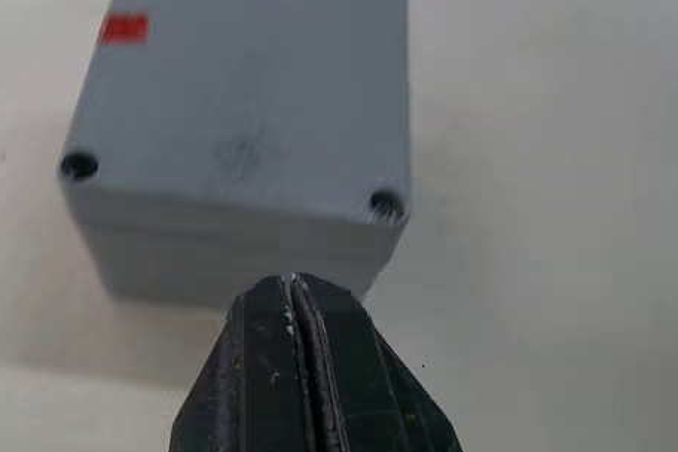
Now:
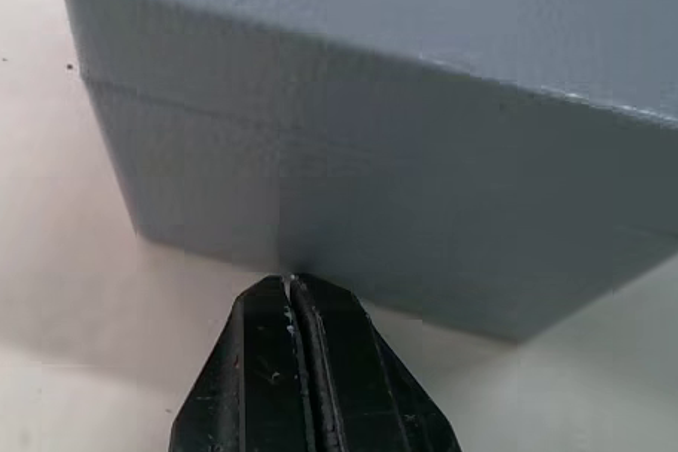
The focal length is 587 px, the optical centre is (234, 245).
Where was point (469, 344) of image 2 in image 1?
hidden
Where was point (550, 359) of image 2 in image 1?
hidden
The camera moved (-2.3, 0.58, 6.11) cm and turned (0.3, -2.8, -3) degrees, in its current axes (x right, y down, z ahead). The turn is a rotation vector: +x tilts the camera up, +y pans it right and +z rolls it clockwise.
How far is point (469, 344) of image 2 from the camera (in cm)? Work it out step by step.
Same point in image 1: hidden, so can't triangulate
Depth: about 9.9 cm
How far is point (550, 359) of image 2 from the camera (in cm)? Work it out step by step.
Same point in image 1: hidden, so can't triangulate
Depth: about 9.8 cm
